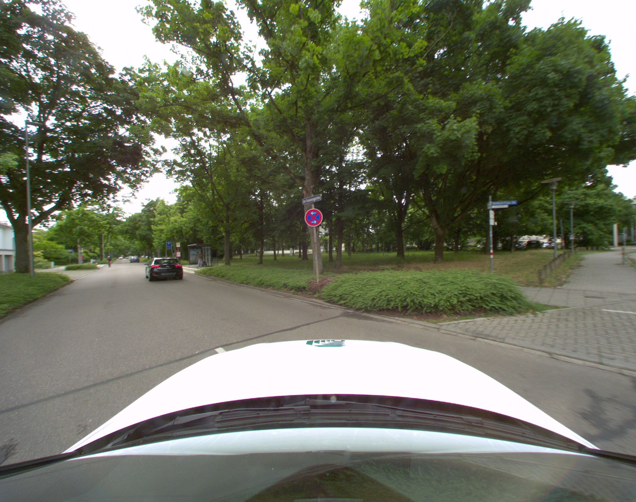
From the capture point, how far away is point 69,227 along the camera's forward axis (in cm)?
3134

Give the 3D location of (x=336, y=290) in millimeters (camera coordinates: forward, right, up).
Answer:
(7001, 398, -1191)

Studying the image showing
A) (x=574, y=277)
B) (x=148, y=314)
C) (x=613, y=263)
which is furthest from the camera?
(x=613, y=263)

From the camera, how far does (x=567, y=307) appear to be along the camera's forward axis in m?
5.35

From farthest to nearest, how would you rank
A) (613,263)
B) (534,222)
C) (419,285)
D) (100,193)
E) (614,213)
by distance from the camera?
(614,213), (534,222), (100,193), (613,263), (419,285)

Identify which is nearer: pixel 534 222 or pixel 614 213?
pixel 534 222

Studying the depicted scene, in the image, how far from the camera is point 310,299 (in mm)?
7600

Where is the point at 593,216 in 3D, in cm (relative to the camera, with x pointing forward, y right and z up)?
(2564, 2925, 354)

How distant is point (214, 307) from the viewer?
6.94 metres

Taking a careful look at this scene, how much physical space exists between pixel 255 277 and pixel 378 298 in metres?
6.98

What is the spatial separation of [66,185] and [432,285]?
775 inches

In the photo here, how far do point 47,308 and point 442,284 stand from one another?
12.3m

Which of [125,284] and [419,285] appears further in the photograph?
[125,284]

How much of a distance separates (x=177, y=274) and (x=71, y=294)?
14.7ft

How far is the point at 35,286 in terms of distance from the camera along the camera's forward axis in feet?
33.7

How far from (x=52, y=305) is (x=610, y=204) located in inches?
1721

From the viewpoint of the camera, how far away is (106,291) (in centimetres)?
1135

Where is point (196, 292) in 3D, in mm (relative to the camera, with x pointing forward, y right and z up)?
(10131, -5351, -1803)

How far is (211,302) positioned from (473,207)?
1490cm

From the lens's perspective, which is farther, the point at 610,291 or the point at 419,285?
the point at 610,291

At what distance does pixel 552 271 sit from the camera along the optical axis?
31.5 feet

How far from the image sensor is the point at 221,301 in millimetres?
7928

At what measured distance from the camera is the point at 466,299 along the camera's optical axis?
5451 millimetres
